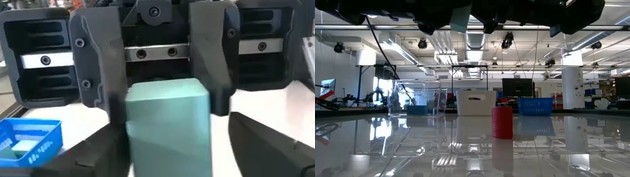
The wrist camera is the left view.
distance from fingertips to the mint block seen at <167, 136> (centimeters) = 2.2
